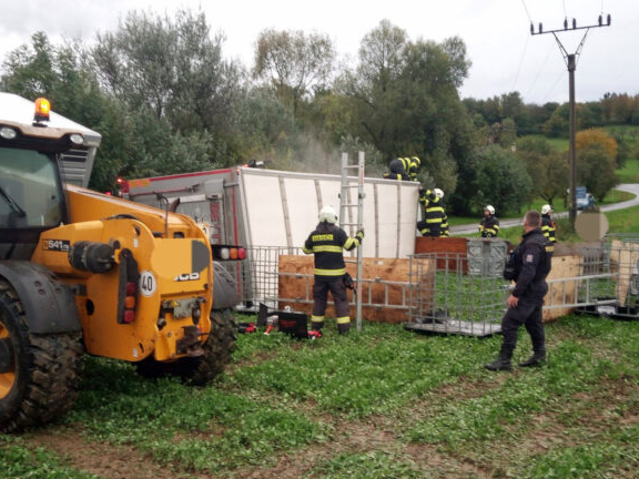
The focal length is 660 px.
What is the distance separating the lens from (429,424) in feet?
19.0

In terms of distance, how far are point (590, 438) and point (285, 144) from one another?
28.4 meters

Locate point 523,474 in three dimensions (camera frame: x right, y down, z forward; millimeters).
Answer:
(1450, 1676, 4815)

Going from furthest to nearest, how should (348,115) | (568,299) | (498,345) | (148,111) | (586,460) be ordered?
(348,115) → (148,111) → (568,299) → (498,345) → (586,460)

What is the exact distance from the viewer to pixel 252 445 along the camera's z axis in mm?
5130

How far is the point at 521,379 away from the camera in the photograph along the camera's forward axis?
290 inches

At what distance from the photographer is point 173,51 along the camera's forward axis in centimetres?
2461

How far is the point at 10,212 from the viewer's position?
5855 millimetres

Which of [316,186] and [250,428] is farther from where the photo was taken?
[316,186]

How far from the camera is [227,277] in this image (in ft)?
22.9

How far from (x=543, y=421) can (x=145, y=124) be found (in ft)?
63.2

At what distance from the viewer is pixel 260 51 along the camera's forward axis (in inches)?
1944

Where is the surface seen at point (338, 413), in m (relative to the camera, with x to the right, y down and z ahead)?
(0.18, 1.60, 6.11)

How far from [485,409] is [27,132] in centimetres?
488

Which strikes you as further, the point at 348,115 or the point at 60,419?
the point at 348,115

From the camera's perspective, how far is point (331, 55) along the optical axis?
49995 millimetres

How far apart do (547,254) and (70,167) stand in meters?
5.99

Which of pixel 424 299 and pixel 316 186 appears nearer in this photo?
pixel 424 299

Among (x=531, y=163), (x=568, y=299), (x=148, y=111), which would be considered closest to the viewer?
(x=568, y=299)

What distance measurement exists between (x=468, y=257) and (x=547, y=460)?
4.29 m

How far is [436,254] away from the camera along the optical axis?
9774 millimetres

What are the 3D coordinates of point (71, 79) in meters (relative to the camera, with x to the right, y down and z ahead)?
(-7.82, -5.06, 20.38)

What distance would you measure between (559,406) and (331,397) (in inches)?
87.4
